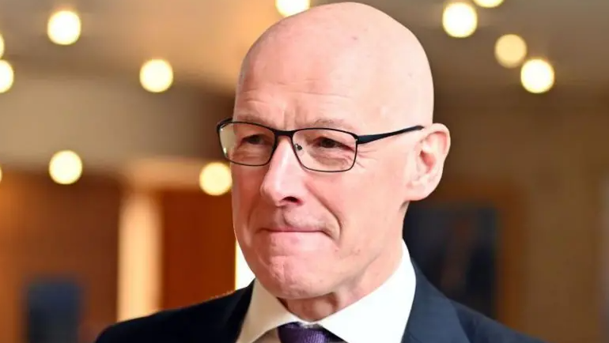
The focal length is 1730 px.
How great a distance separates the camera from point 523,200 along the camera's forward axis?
4.29 metres

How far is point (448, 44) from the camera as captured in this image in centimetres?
399

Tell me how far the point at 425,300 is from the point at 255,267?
10.1 inches

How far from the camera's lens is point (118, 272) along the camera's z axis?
4.18 metres

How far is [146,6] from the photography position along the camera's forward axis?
3.82 meters

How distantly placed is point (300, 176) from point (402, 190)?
18 cm

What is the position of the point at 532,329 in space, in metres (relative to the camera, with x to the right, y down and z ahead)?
(0.55, 0.38, 4.16)

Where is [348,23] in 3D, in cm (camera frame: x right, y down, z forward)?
(5, -15, 180)

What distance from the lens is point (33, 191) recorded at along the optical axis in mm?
4145

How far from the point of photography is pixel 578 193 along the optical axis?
13.7ft

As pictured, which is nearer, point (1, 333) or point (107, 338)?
point (107, 338)

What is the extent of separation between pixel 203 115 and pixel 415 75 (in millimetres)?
2336

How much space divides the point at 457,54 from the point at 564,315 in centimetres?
67

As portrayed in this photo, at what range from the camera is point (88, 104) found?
4059 mm

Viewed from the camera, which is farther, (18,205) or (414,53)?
(18,205)

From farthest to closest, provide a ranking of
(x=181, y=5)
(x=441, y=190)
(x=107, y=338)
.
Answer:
(x=441, y=190)
(x=181, y=5)
(x=107, y=338)

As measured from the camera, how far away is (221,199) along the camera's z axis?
424 cm

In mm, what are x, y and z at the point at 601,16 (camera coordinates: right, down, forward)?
(631, -330, 3678)

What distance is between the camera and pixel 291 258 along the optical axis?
5.63ft

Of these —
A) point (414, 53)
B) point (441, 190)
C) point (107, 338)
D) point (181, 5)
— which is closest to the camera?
point (414, 53)

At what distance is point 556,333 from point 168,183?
3.29 ft

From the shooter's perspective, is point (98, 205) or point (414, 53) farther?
point (98, 205)

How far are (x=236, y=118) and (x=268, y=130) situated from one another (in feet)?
0.24
